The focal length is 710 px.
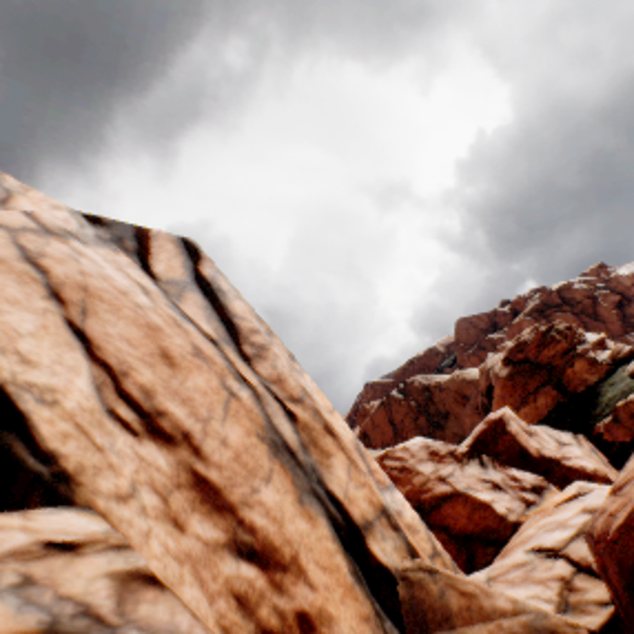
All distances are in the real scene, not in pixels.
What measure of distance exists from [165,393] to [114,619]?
5.95 m

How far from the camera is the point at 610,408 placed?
5660cm

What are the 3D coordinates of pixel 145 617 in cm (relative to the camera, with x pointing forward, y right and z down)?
(580, -132, 236)

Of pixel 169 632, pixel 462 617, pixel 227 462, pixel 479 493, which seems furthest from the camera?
pixel 479 493

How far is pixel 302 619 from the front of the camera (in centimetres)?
1091

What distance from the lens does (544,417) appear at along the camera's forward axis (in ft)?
216

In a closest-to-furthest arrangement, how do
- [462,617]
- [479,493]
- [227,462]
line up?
[227,462], [462,617], [479,493]

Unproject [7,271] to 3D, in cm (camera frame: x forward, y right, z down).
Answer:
(1004, -416, -63)

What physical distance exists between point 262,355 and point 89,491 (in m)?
7.50

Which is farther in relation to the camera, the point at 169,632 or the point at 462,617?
the point at 462,617

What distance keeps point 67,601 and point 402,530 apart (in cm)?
1066

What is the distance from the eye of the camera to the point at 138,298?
42.6ft

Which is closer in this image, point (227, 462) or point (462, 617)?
point (227, 462)

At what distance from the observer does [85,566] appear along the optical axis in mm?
6382

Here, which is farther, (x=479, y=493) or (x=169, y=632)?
(x=479, y=493)

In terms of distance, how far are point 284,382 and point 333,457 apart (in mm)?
1951

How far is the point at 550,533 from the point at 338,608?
10.5 m

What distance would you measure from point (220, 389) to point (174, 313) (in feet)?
6.20

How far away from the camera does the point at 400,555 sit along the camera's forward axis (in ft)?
48.4

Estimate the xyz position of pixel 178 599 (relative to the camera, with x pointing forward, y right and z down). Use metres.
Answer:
(6.18, -1.14, 2.38)

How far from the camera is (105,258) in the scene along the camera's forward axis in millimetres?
13288

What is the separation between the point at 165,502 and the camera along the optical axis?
9.81 meters

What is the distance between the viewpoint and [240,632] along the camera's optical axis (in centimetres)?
952
